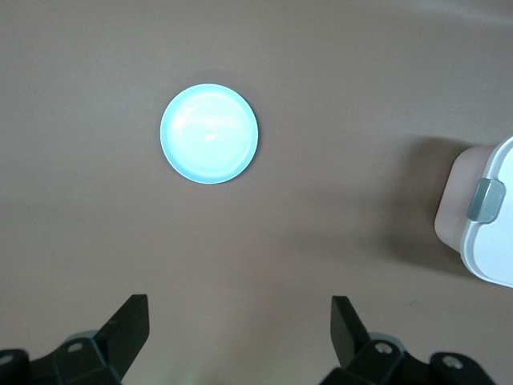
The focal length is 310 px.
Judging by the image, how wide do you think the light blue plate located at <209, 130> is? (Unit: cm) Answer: about 18.3 cm
